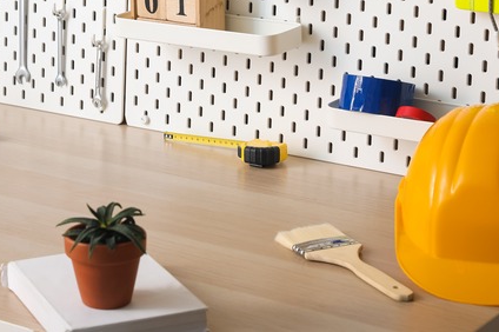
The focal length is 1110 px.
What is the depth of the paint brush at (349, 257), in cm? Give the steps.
Opposite edges: (276, 234), (413, 297)
Real span across the view ≈ 19.1 cm
Span in the image = √((413 − 276)² + (297 − 234)²) = 151 px
Depth = focal length × real span ÷ span in the image = 1110 × 19.1 ÷ 151 = 140.4 cm
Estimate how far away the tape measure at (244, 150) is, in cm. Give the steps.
Opposite edges: (164, 139), (287, 149)
Real span across the view ≈ 20.0 cm
Span in the image = √((287 − 164)² + (149 − 139)²) = 123 px
Depth = focal length × real span ÷ span in the image = 1110 × 20.0 ÷ 123 = 180.5 cm
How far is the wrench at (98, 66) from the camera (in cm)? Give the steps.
Opposite edges: (101, 10), (101, 113)
Real span across the view ≈ 18.8 cm
Span in the image = 113 − 10 = 103 px
Depth = focal length × real span ÷ span in the image = 1110 × 18.8 ÷ 103 = 202.6 cm
